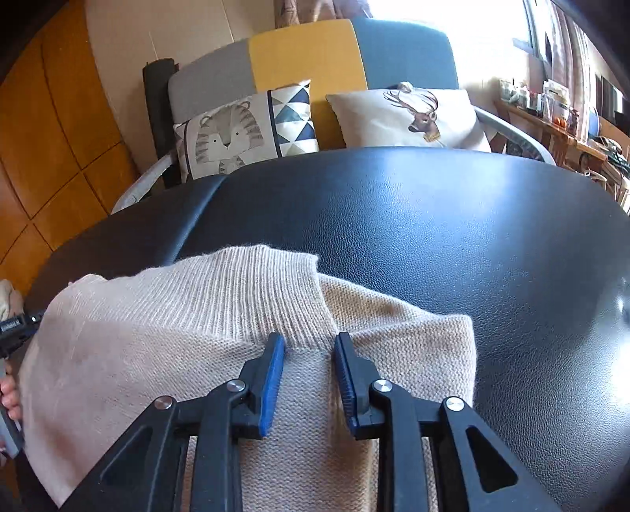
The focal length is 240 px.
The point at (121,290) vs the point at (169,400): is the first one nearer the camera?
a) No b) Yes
a)
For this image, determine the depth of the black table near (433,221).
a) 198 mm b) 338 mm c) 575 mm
a)
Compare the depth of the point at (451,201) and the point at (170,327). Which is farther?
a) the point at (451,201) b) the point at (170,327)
a)
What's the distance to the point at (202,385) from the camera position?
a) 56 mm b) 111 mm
b)
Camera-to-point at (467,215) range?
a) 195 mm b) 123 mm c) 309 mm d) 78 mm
a)
